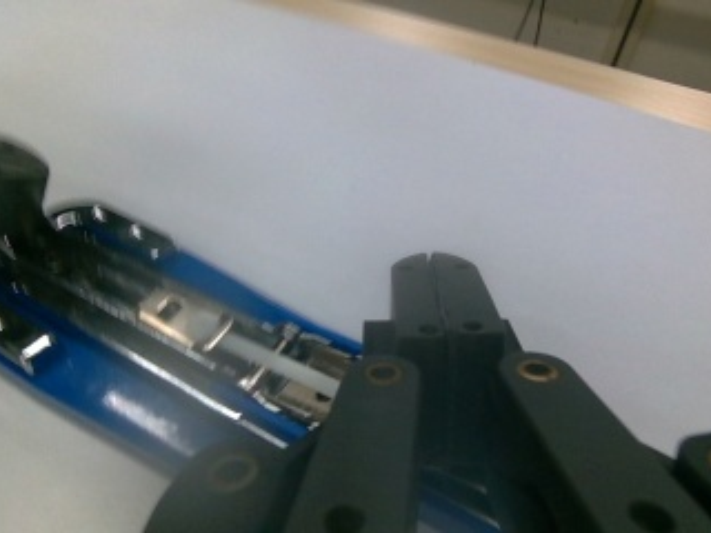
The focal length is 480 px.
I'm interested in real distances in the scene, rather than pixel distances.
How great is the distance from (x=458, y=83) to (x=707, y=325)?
178mm

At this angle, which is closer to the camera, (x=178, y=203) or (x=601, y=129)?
(x=178, y=203)

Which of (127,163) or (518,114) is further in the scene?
(518,114)

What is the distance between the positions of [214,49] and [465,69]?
149 mm

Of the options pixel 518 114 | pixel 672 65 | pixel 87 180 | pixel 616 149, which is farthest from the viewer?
pixel 672 65

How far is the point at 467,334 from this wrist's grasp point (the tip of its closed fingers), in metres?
0.037

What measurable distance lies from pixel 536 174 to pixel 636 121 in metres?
0.083

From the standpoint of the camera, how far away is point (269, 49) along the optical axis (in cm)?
29.2

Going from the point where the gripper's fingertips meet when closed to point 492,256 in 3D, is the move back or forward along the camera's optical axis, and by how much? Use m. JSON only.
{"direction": "forward", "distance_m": 0.065}

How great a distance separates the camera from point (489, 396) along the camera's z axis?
0.239 feet

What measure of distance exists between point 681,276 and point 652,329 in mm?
32

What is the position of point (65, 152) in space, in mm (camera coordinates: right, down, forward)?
(-126, -50, 218)

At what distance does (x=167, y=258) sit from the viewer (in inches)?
6.11

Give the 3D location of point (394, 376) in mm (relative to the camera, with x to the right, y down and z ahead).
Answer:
(5, 15, 66)

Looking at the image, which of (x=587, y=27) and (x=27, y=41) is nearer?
(x=27, y=41)

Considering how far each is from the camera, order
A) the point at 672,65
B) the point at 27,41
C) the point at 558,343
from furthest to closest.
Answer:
the point at 672,65
the point at 27,41
the point at 558,343

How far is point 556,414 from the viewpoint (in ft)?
0.186

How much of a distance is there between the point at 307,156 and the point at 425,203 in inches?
2.33

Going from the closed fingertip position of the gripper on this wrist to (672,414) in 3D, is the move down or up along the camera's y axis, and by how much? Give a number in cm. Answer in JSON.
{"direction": "down", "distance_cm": 3.7}

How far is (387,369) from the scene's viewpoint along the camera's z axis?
0.068 metres

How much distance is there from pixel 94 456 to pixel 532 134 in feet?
0.718

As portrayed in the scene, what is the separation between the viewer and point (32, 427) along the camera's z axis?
0.133m

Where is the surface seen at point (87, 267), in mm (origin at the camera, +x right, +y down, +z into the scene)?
(-74, 0, 139)

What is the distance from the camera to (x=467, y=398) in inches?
3.00

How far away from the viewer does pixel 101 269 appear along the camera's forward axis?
138 mm

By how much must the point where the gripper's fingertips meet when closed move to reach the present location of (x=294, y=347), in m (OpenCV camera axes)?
(-0.029, 0.011, -0.009)

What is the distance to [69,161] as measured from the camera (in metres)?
0.214
